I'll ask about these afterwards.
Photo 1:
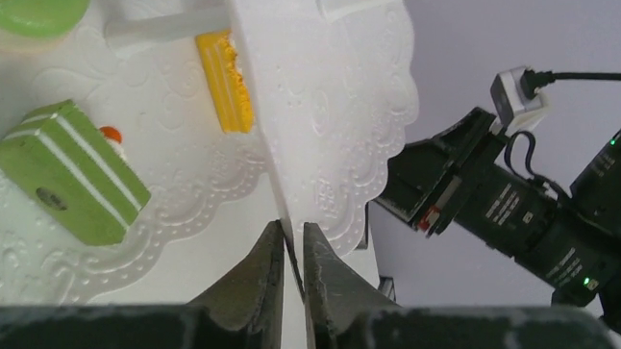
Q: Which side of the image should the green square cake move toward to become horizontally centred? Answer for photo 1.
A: right
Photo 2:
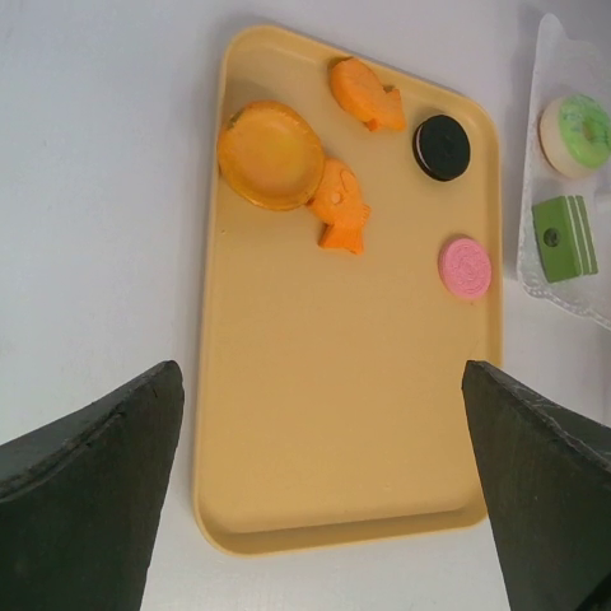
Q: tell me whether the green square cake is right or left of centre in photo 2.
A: right
